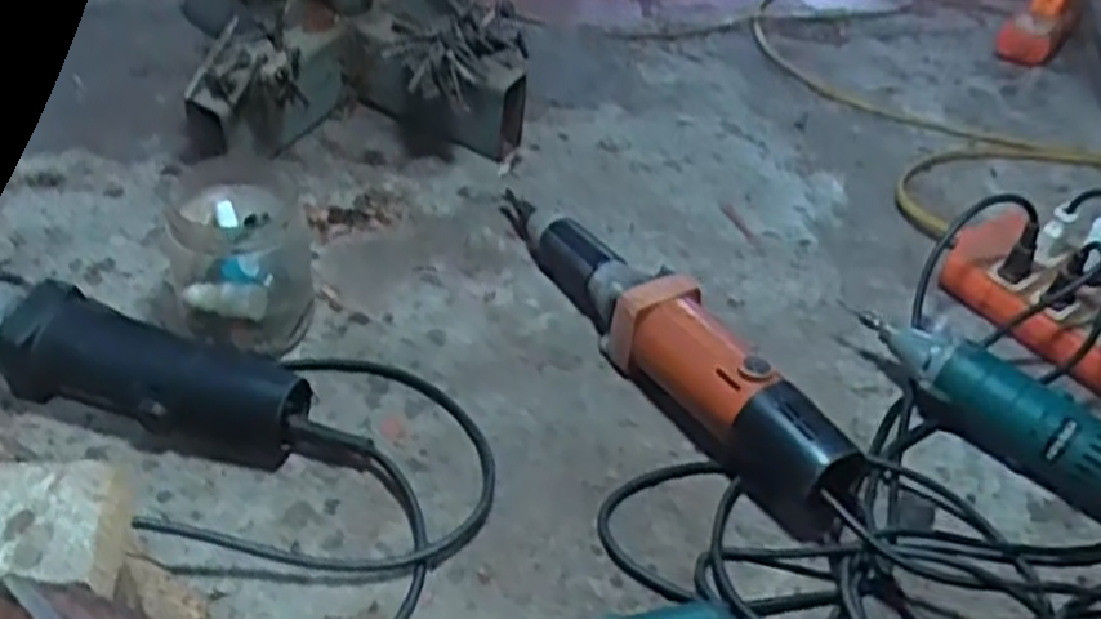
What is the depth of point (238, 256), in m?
0.696
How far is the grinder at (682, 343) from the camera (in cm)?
76.6
